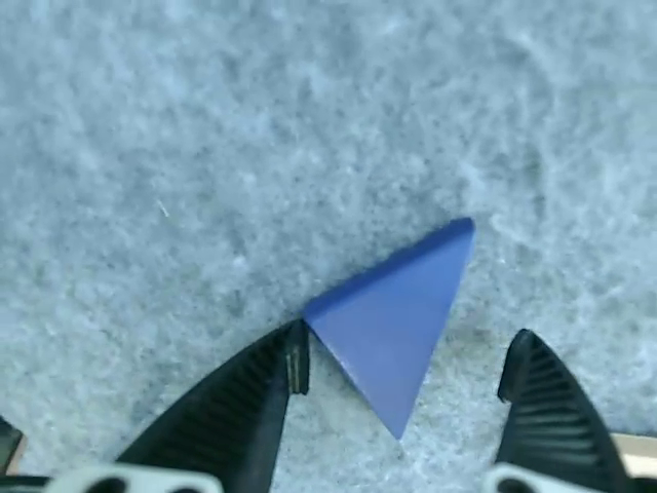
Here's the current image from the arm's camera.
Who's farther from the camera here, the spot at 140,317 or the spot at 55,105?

the spot at 140,317

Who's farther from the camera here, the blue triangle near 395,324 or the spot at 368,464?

the spot at 368,464

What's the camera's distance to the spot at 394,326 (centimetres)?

roughly 11.0 cm

